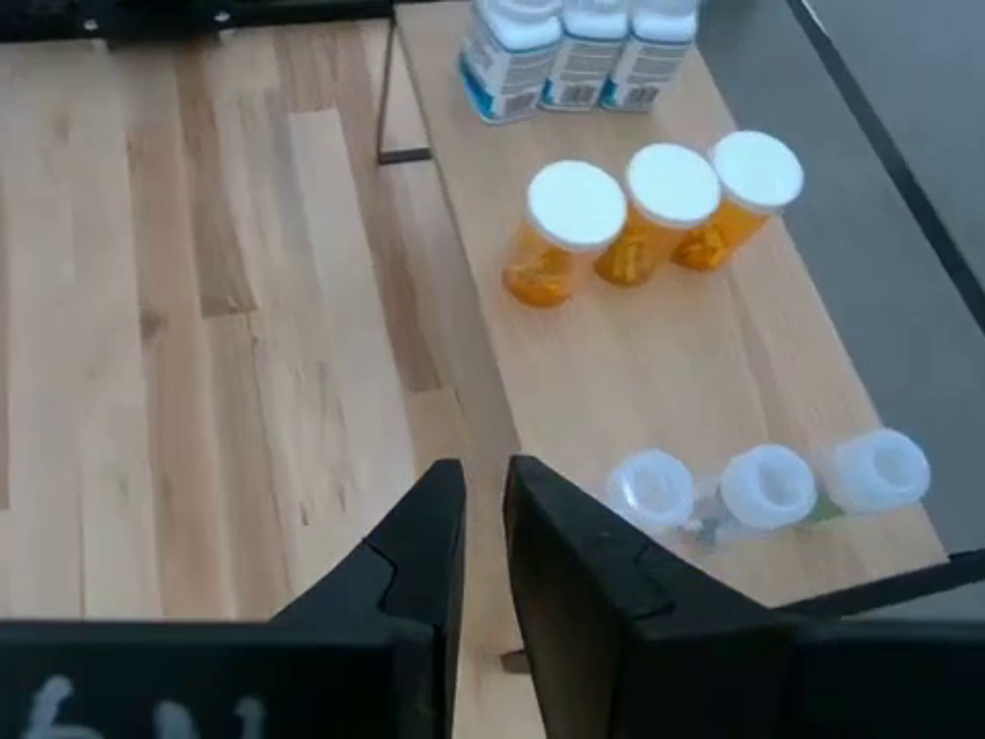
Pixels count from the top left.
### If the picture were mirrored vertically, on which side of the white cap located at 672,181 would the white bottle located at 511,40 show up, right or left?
left

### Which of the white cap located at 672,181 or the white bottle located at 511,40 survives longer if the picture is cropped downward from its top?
the white cap

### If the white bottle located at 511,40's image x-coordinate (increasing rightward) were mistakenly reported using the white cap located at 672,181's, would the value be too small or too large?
too large

